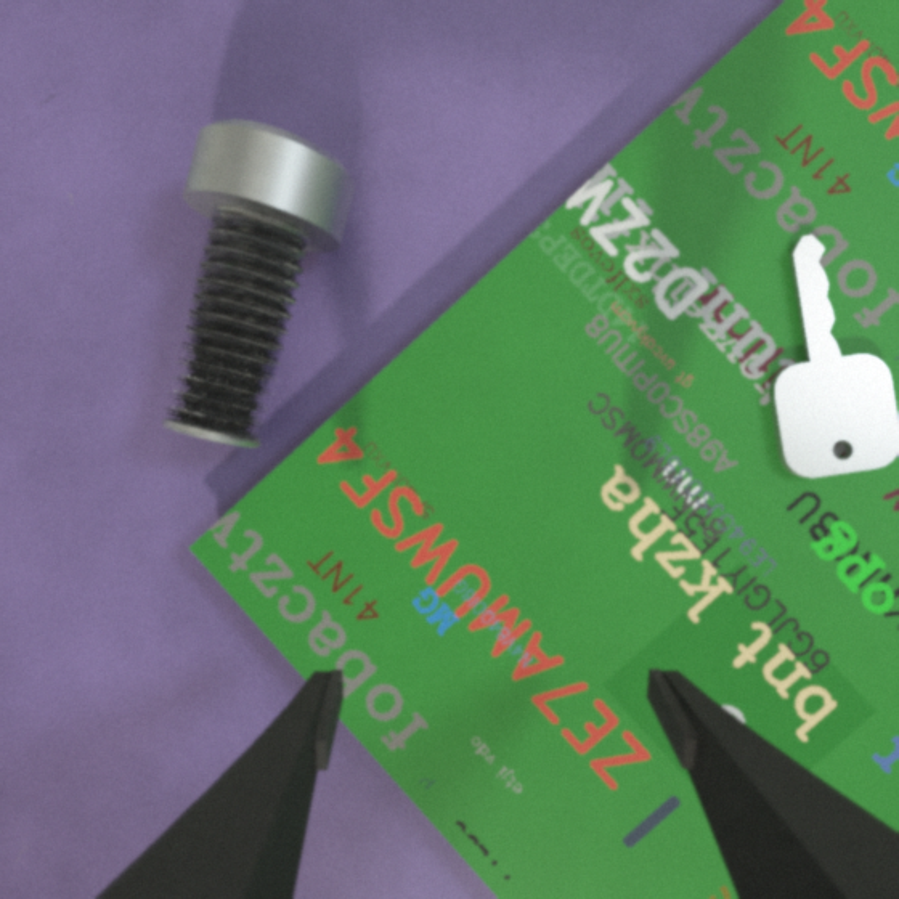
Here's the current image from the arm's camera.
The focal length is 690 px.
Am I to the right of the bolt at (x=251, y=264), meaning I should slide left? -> yes
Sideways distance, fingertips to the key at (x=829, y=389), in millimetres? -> My estimate is 67mm right.
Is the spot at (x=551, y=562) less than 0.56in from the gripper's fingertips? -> no
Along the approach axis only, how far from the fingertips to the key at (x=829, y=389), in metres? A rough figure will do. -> Roughly 0.03m ahead of the tips.
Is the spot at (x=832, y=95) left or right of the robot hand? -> Easy: right.
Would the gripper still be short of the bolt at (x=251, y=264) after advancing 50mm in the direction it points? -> no
